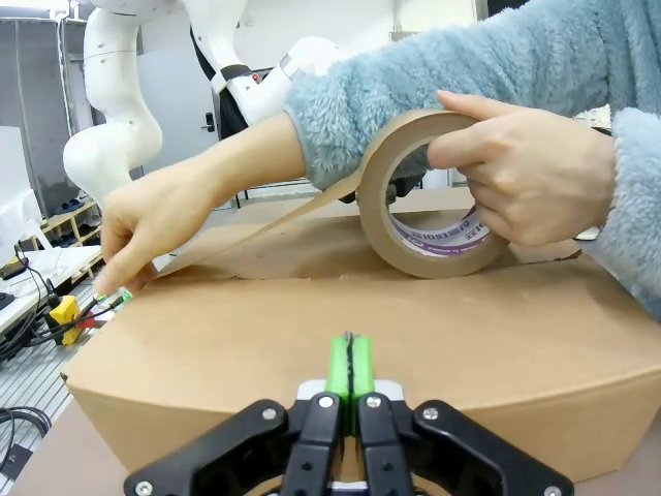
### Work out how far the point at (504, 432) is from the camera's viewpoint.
Depth: 0.140 m.

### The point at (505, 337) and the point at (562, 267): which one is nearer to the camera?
That's the point at (505, 337).

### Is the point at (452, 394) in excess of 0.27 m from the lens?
No.

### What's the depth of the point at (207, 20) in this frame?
Its depth is about 0.461 m.

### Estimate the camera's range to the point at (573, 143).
I'd estimate 0.167 m.

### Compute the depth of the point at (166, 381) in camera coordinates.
It's about 0.167 m away.

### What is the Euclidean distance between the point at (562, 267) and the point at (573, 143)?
Straight line: 0.097 m.

